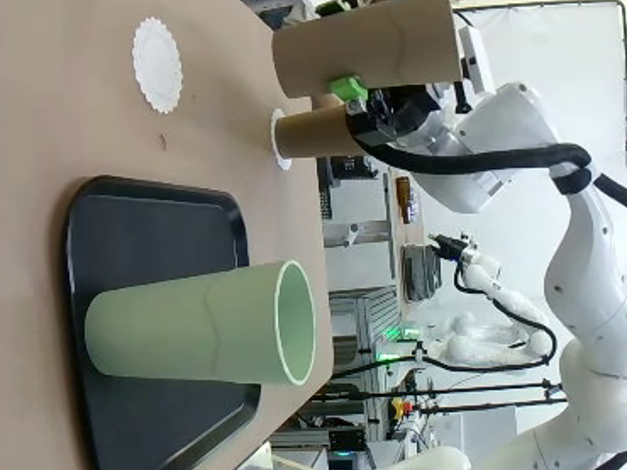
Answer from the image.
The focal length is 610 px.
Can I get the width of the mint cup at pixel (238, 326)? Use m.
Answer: 0.071m
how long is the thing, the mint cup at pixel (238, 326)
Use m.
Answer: 0.176m
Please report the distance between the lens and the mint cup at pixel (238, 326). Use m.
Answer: 0.386m
